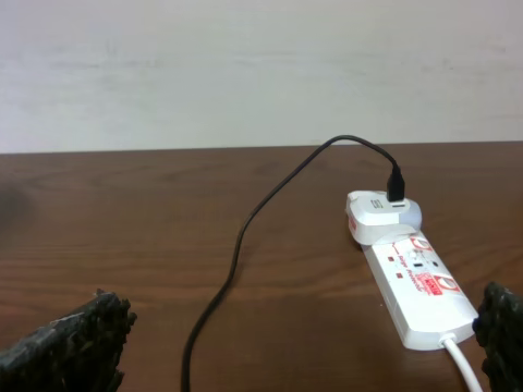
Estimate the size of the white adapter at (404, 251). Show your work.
Physical size: about 15.7 cm
Endpoints: (376, 191), (447, 344)
Apparent size = sqrt((447 - 376)^2 + (344 - 191)^2) = 169 px
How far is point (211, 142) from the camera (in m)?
0.61
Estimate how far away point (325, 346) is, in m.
0.28
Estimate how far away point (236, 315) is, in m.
0.30
